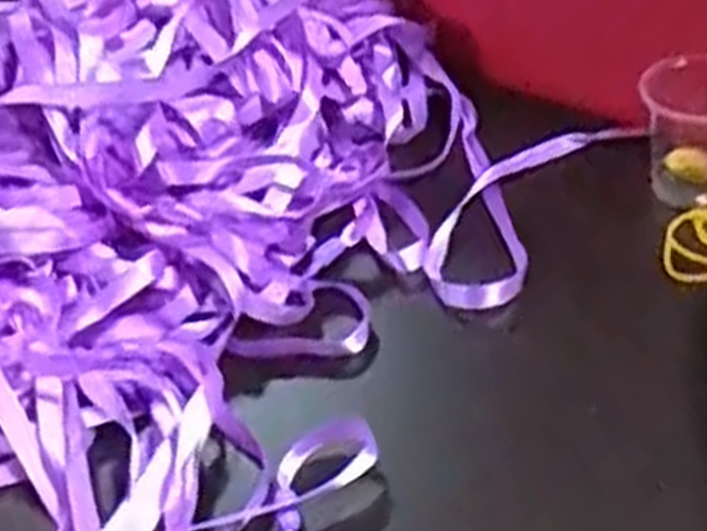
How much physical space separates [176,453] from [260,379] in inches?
2.30

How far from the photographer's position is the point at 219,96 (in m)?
0.514

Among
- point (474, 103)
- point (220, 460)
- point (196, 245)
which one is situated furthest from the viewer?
point (474, 103)

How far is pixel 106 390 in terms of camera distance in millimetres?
443

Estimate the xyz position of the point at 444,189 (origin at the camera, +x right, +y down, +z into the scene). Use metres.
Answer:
(0.043, -0.036, 0.543)

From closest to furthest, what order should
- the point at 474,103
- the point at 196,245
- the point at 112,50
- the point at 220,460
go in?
the point at 220,460
the point at 196,245
the point at 112,50
the point at 474,103

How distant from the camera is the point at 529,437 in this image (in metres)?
0.527

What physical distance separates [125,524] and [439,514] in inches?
7.39

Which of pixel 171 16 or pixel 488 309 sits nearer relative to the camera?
pixel 488 309

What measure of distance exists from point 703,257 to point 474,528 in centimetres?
16.7

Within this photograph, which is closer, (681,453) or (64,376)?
(64,376)

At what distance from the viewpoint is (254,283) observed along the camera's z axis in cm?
48.0

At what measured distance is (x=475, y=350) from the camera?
0.496 meters

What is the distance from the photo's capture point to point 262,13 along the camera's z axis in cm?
54.5

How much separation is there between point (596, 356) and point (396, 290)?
9.8cm

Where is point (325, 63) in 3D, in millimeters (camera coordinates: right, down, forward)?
(-14, -98, 560)

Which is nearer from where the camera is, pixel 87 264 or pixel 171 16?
pixel 87 264

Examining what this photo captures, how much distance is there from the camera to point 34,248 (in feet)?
1.552

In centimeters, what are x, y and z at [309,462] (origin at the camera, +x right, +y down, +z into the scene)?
(-1.6, 7.3, 42.8)

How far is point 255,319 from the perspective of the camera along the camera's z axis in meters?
0.475

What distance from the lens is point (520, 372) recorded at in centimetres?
50.9

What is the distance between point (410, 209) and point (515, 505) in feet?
0.484

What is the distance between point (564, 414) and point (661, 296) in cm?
7.0
